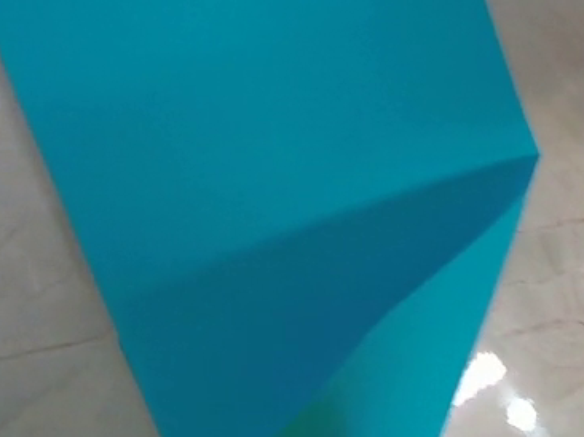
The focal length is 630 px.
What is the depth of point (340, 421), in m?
0.129
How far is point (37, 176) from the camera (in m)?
0.109
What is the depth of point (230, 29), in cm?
12.0
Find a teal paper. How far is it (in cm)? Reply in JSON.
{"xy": [252, 58], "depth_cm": 12.2}
